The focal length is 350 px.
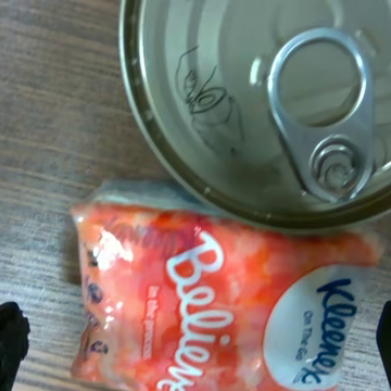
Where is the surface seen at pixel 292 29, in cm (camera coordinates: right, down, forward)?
(1.9, -3.3, 7.0)

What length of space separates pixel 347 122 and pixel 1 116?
0.093m

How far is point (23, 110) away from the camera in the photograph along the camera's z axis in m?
0.102

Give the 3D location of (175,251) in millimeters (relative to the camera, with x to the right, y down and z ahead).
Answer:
(-4, 12, 75)

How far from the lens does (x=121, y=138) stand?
10.4 cm

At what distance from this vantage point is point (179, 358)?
0.080m

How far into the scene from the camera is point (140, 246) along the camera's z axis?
7.6 centimetres

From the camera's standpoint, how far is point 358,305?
3.14 inches

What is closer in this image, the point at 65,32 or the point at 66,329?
the point at 65,32

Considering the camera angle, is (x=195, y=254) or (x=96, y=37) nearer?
(x=195, y=254)

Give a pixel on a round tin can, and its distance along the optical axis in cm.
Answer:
(316, 103), 7.2 cm

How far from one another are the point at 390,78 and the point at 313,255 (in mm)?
40

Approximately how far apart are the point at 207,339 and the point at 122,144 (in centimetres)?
5.9

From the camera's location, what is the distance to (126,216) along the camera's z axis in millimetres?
77

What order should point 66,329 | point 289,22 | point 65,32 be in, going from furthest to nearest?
point 66,329 → point 65,32 → point 289,22

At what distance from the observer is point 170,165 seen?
73 mm

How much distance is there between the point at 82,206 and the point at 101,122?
0.108ft

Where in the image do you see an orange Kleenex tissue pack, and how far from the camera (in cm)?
(224, 299), 7.6 cm

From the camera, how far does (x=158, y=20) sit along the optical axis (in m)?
0.069
